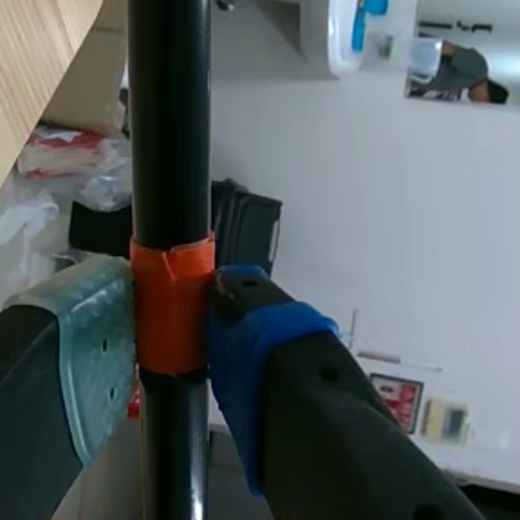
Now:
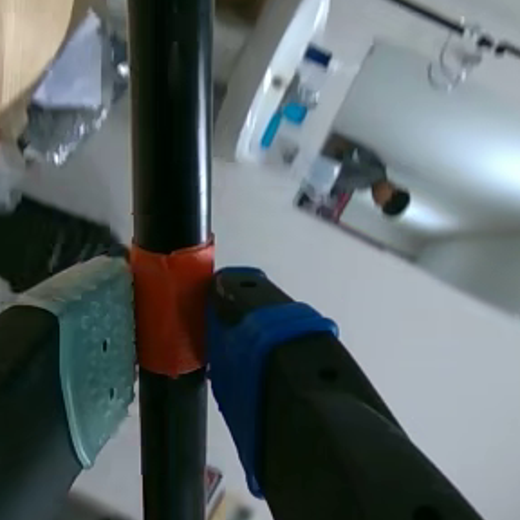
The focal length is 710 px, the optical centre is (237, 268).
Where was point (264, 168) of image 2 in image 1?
[364, 70]
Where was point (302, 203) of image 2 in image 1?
[413, 91]
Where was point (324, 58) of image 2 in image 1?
out of view
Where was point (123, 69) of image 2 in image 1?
hidden
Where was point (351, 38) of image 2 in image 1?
out of view
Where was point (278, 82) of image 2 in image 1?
out of view
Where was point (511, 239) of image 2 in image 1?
out of view
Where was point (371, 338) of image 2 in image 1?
out of view
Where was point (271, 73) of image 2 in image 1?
out of view
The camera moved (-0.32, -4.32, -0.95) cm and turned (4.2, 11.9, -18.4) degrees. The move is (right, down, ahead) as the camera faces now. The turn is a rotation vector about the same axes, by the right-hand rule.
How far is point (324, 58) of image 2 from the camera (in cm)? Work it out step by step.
Match in image 1: out of view, so can't triangulate
Depth by eye ≈ 212.8 cm
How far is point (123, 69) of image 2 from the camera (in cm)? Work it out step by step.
Match in image 1: hidden, so can't triangulate
Depth by eye ≈ 198.1 cm
